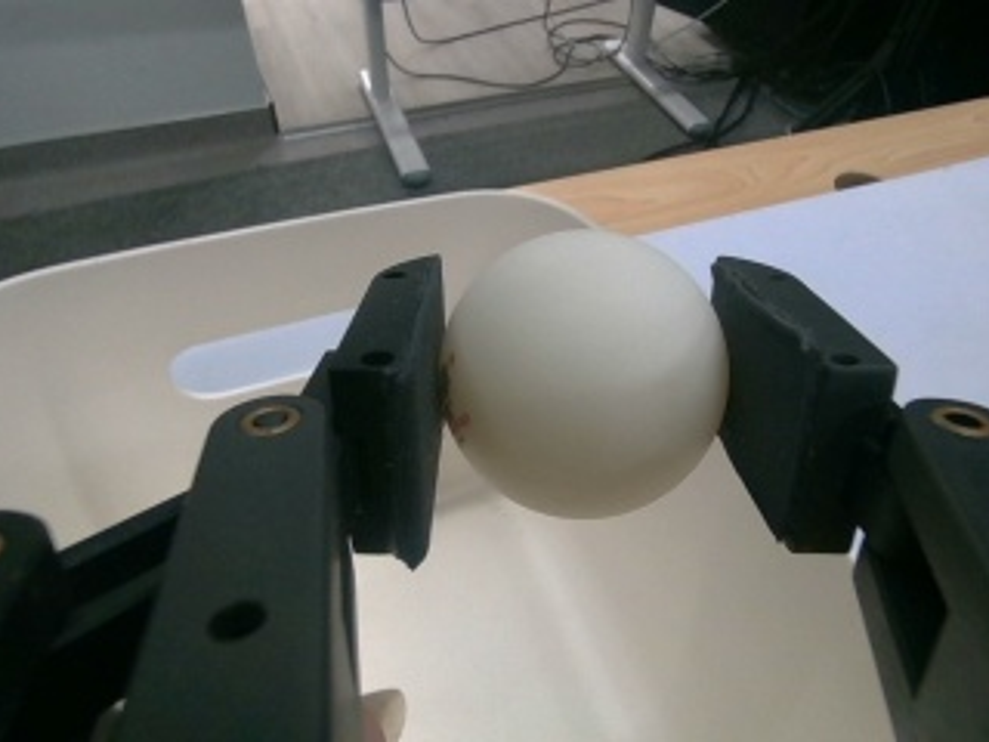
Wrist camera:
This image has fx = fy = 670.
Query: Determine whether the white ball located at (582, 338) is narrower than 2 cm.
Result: Nope
